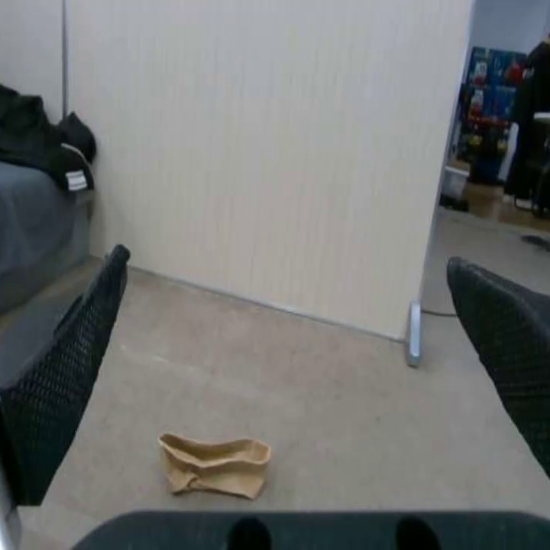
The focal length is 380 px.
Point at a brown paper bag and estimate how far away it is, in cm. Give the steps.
Position in the image: (231, 467)
Edges: (163, 463), (265, 470)
Size in the image = sqrt((265 - 163)**2 + (470 - 463)**2) = 102 px
True size ~ 18.2 cm
Depth = focal length * true size / size in the image = 380 * 18.2 / 102 = 67.8 cm
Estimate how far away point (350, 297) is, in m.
1.283
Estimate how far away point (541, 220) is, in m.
4.113
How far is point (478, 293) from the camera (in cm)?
10.5
